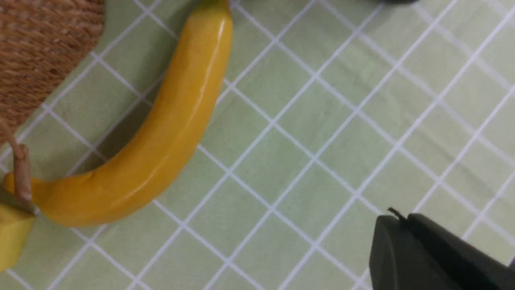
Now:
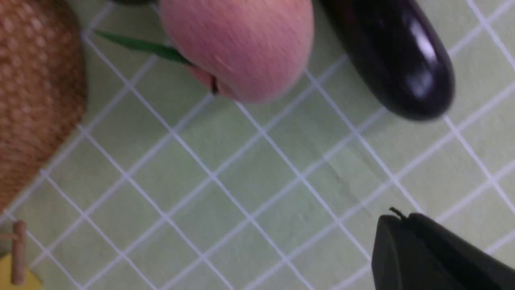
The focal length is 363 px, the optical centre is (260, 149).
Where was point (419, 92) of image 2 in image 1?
out of view
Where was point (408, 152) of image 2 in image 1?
[403, 42]
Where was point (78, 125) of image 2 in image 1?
[92, 52]
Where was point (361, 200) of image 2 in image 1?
[373, 91]
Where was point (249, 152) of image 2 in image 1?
[264, 59]
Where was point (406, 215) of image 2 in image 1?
[416, 98]
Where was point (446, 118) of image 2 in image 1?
[425, 10]
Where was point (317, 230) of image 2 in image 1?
[340, 127]
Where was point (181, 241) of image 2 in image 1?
[206, 161]
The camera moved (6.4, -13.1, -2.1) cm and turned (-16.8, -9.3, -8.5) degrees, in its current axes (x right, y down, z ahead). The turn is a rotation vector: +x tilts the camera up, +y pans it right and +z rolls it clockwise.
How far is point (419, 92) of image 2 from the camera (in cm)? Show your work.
Match in image 1: out of view, so can't triangulate
Depth ≈ 18.9 cm
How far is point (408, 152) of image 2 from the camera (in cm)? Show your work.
Match in image 1: (403, 42)
Lens distortion: small
With the camera's turn undone = (403, 42) rotated by (16.8, 9.3, 8.5) degrees = (532, -71)
Parallax in y = -71 - 152 = -223 px
Pixels from centre = -71 - 149 = -220 px
Depth = (focal length · move down - pixels from centre · move ahead) / parallax = (363 · (-13.1) - (-220) · (-2.1)) / (-223) = (-4755.3 - 462) / (-223) = -5217.3 / (-223) = 23.4 cm
